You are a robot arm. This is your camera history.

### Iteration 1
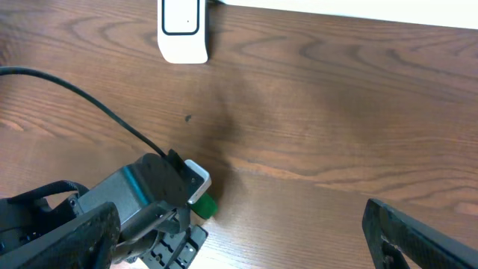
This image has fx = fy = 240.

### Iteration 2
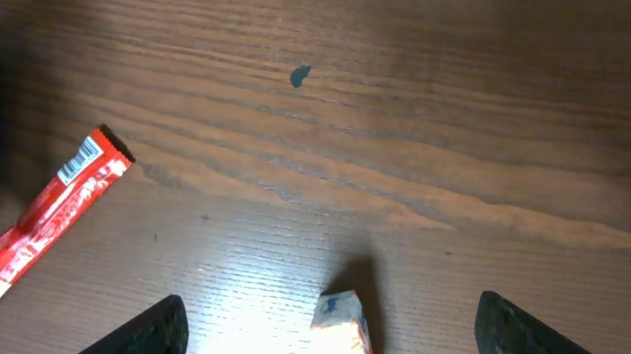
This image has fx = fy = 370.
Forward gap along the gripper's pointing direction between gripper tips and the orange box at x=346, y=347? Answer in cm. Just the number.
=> 6.7

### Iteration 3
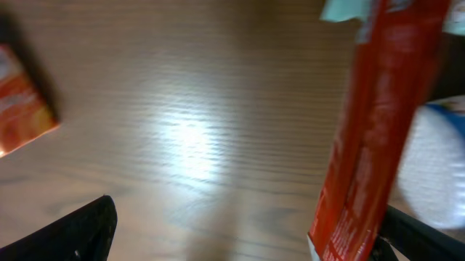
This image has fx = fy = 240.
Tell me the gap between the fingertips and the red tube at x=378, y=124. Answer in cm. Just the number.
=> 6.3
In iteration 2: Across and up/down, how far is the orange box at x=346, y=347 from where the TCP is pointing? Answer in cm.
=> right: 1.1, then down: 8.1
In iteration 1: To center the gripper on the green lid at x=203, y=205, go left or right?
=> left
